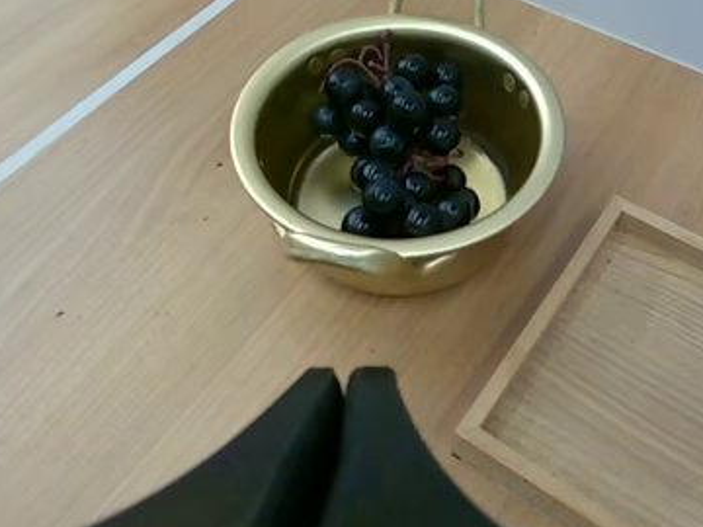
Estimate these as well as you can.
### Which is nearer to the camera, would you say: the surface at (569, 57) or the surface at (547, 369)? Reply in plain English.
Between the surface at (547, 369) and the surface at (569, 57), the nearer to the camera turns out to be the surface at (547, 369).

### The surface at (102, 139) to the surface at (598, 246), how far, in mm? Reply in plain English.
The distance of the surface at (102, 139) from the surface at (598, 246) is about 306 mm.

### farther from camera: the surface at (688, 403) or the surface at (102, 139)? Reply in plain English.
Of the pair the surface at (688, 403) and the surface at (102, 139), the one farther out is the surface at (102, 139).

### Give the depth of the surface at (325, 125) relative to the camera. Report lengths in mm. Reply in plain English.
The camera's distance to the surface at (325, 125) comes out to 424 mm.

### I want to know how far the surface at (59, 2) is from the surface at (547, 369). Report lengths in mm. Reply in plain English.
Between the surface at (59, 2) and the surface at (547, 369), the distance is 440 mm.

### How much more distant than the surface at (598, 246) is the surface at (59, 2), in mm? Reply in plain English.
Measured from the camera, the surface at (59, 2) sits behind the surface at (598, 246) by 180 mm.

